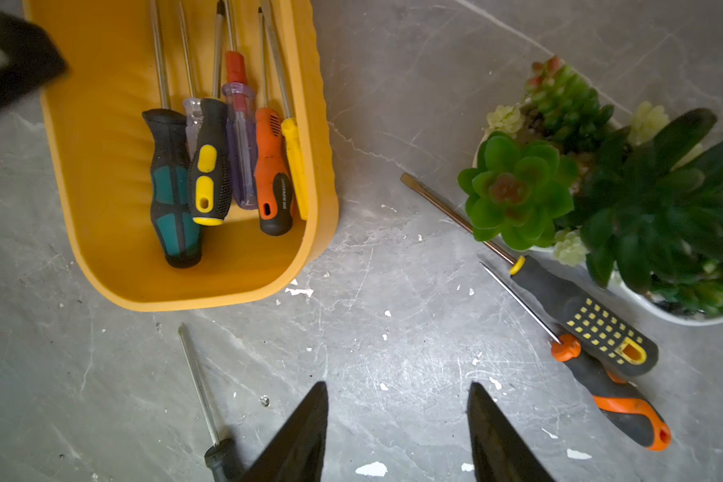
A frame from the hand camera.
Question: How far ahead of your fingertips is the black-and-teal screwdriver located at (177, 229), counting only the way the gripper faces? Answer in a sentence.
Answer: The remaining forward travel before the fingers are even with the black-and-teal screwdriver located at (177, 229) is 0.122 m.

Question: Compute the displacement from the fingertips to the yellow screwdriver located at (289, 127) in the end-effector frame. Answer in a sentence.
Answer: The hand-frame displacement from the fingertips to the yellow screwdriver located at (289, 127) is 0.074 m left, 0.068 m up and 0.151 m forward.

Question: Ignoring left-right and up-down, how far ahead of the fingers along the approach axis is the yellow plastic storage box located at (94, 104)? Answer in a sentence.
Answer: Looking down the gripper's axis, the fingertips are behind the yellow plastic storage box by 0.144 m.

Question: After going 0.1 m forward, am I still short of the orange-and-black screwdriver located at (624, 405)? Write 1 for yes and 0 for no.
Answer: 0

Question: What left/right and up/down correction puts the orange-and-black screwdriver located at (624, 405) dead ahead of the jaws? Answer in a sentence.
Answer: Along its own axes, the gripper should go toward the orange-and-black screwdriver located at (624, 405) by 0.149 m right and 0.075 m down.

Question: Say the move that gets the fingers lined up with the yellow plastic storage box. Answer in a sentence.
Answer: The lateral and vertical move bringing the gripper in line with the yellow plastic storage box is 0.206 m left and 0.083 m up.

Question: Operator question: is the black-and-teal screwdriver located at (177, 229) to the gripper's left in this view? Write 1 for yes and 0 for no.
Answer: 1

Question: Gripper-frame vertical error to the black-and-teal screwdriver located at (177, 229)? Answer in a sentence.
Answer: The up/down offset of the black-and-teal screwdriver located at (177, 229) from the tool axis, in the gripper's frame, is 0.004 m up.

